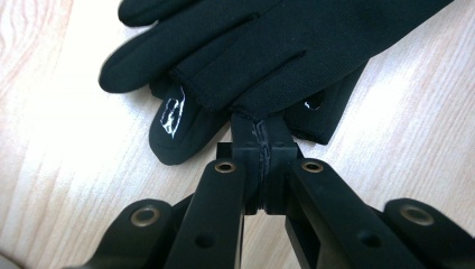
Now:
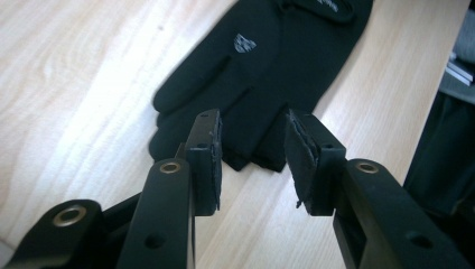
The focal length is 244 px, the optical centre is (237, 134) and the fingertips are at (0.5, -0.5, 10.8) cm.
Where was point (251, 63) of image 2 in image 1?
out of view
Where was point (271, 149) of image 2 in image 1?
[309, 124]
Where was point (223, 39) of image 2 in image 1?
out of view
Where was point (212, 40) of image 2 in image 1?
out of view
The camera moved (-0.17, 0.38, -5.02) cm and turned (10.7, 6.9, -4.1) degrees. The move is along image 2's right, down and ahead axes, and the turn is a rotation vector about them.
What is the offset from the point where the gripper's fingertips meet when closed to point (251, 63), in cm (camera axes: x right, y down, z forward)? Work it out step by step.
In image 1: out of view, so can't triangulate
Depth by eye ~ 18.6 cm
Right of the camera = (x - centre x) * depth / focal length = (251 - 237) * 18.6 / 244 = 1.1 cm
Down from the camera = (y - centre y) * depth / focal length = (63 - 134) * 18.6 / 244 = -5.4 cm
From the fingertips = (right, down, depth) - fingertips = (1.1, -5.4, 18.6) - (0.5, -0.5, 10.8) = (0.6, -4.9, 7.8) cm
Would the fingertips close on that exact spot? no
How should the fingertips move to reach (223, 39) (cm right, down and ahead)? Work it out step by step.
In image 1: out of view, so can't triangulate
Depth by eye ~ 18.9 cm
Right of the camera = (x - centre x) * depth / focal length = (223 - 237) * 18.9 / 244 = -1.1 cm
Down from the camera = (y - centre y) * depth / focal length = (39 - 134) * 18.9 / 244 = -7.4 cm
From the fingertips = (right, down, depth) - fingertips = (-1.1, -7.4, 18.9) - (0.5, -0.5, 10.8) = (-1.6, -6.9, 8.1) cm
Would the fingertips close on that exact spot? no
